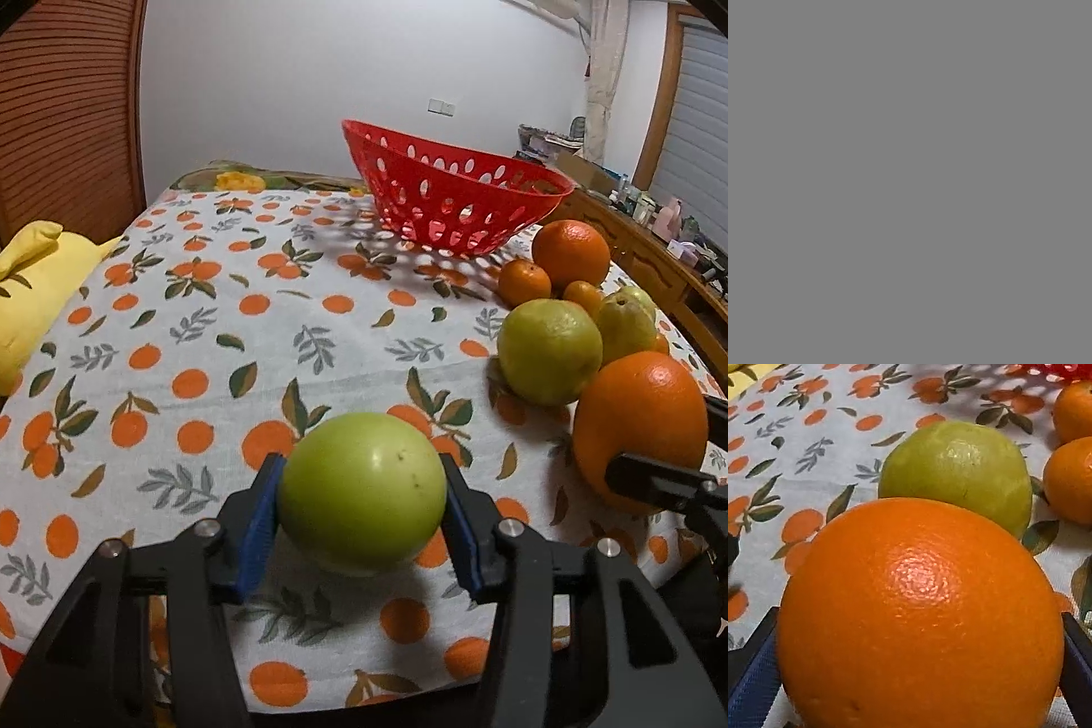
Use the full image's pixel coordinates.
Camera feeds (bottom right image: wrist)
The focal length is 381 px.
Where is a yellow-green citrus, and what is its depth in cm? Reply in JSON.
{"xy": [954, 473], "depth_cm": 12.8}
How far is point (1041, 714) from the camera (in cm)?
8.0
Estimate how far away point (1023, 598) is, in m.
0.081
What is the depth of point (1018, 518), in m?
0.134
